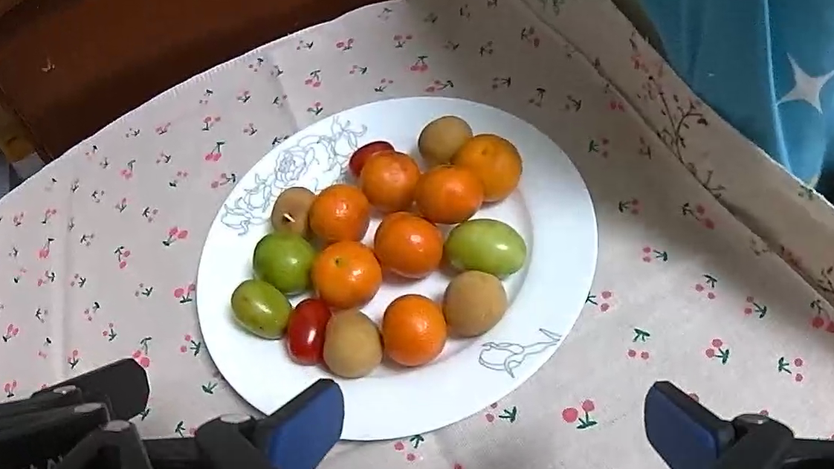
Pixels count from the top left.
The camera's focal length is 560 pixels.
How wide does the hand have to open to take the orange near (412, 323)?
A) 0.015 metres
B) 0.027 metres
B)
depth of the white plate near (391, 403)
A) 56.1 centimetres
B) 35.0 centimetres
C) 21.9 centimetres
C)
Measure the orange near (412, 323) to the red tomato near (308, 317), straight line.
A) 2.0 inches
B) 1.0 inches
A)
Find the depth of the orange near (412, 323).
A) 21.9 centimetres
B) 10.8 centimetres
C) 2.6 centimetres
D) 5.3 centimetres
A)
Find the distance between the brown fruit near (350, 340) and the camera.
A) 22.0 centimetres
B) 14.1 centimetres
A)
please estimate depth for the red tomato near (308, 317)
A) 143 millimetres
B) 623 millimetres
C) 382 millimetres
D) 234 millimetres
D)
